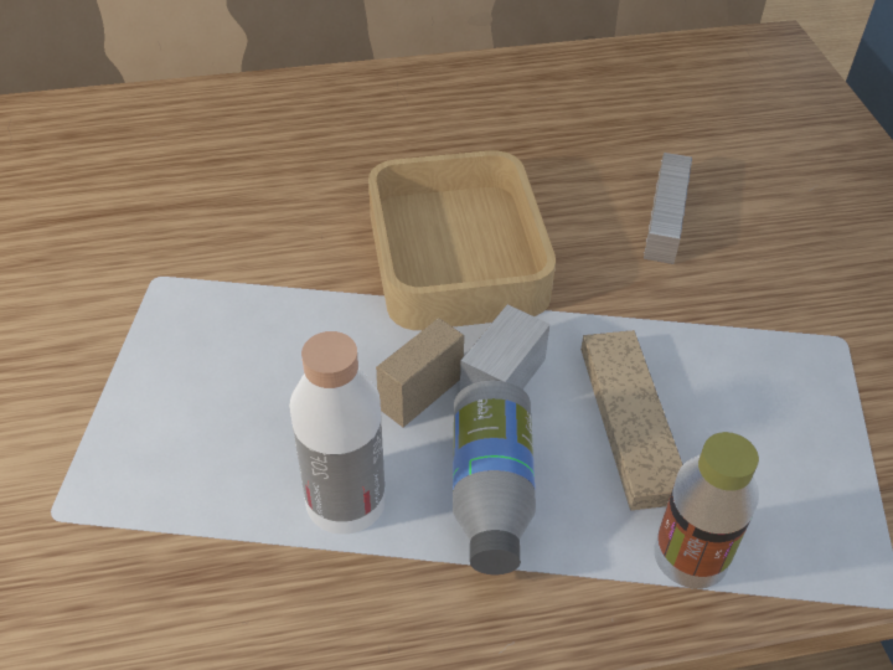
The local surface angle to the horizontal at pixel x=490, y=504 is 30°.
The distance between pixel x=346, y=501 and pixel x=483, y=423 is 9.8 cm.
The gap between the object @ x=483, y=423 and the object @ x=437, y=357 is 2.4 cm.
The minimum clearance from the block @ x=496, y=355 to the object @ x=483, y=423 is 0.9 cm.
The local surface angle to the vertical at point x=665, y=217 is 90°.
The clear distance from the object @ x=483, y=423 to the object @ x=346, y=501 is 4.3 cm.
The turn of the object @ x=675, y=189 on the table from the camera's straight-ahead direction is 14°.
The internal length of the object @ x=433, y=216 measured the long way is 14.3 cm.
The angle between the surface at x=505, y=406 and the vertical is 74°.
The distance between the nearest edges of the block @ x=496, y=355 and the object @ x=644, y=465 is 2.8 cm.
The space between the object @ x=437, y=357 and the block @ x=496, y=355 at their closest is 0.6 cm.
